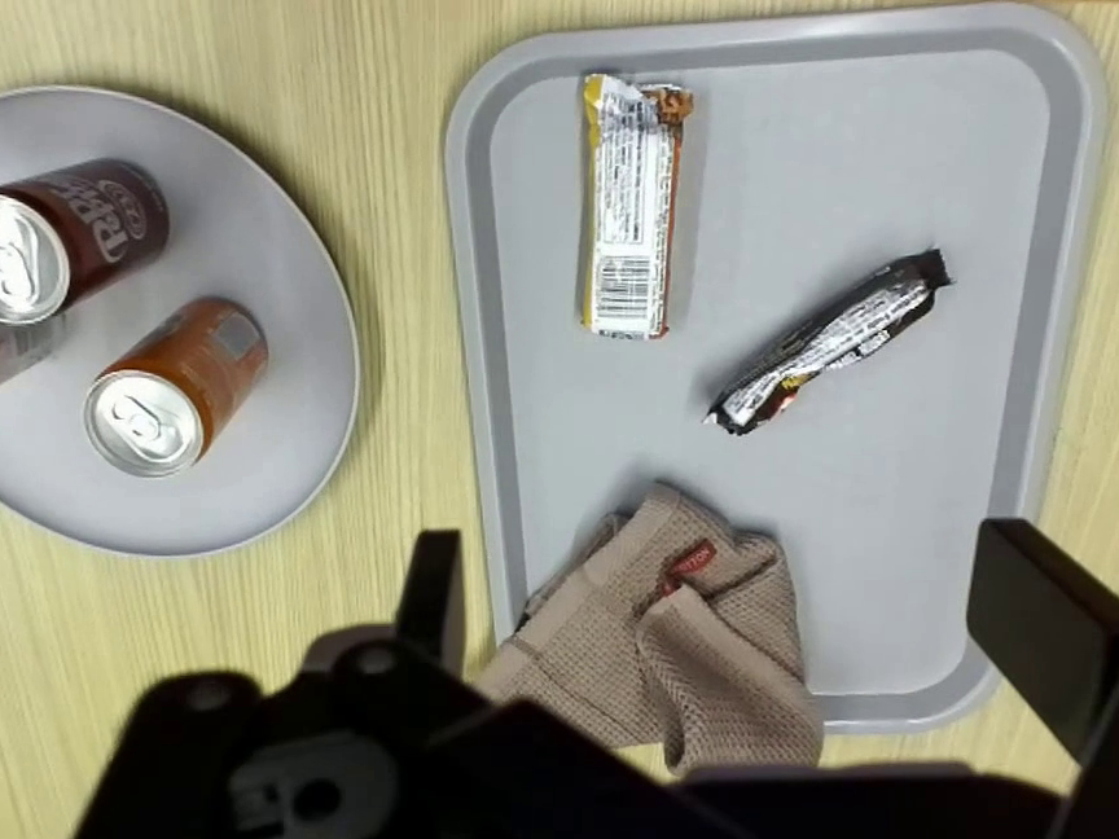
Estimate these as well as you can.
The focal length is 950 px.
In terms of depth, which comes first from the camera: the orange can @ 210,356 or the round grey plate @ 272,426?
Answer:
The orange can.
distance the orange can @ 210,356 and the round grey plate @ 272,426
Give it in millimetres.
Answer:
91 mm.
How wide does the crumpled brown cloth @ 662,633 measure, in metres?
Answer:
0.162 m.
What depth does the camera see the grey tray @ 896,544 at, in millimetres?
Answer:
548 mm.
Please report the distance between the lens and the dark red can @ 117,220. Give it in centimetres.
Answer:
43.5 cm.
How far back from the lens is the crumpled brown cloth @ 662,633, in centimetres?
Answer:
54.2 cm.
